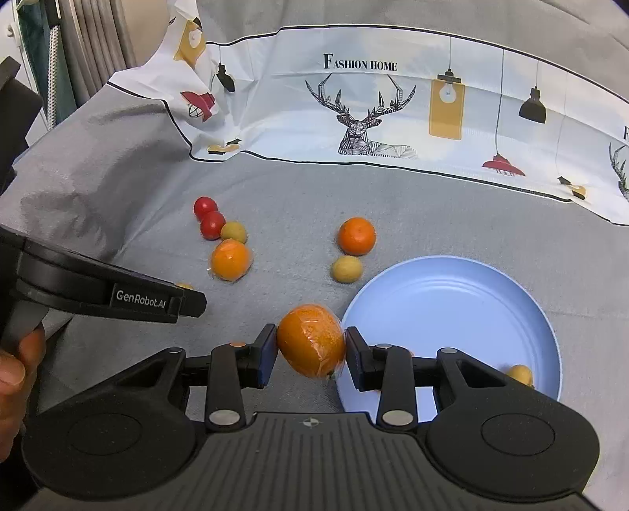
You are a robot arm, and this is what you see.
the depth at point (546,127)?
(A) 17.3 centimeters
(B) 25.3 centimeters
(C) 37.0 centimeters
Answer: (C)
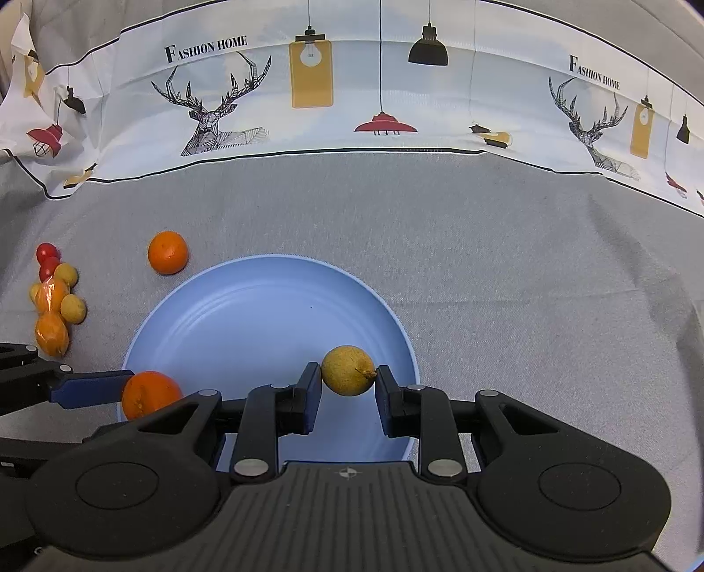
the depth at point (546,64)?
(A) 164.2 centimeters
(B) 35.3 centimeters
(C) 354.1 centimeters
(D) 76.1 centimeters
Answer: (B)
